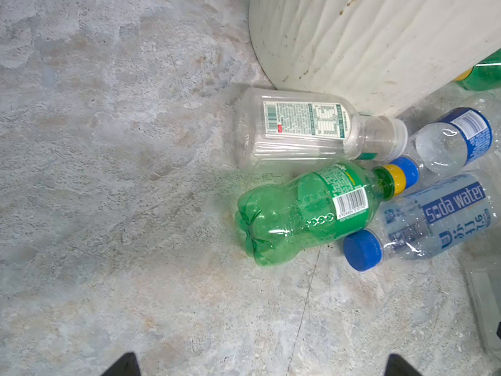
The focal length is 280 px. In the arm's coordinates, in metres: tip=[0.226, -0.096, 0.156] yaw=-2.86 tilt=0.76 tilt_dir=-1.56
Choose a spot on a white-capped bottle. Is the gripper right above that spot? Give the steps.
White-capped bottle: pixel (298, 130)
Going straight down, the gripper lands at: (214, 317)
Error right in the image ≈ 0.058 m
Error up in the image ≈ 0.138 m
Image right, in the arm's axes = (cos(yaw), sin(yaw)) = (cos(-2.86), sin(-2.86)) = (-0.961, -0.278)
Image up, in the arm's axes = (-sin(yaw), cos(yaw)) = (0.278, -0.961)
Move = error right × image right + error up × image up = 0.058 × (-0.961, -0.278) + 0.138 × (0.278, -0.961) = (-0.017, -0.149) m
Target = tip + move = (0.226, -0.096) + (-0.017, -0.149) = (0.209, -0.245) m
Distance to move = √((-0.017)² + (-0.149)²) = 0.150 m
Lined up (within 0.02 m)? 0.150 ≥ 0.02, so no
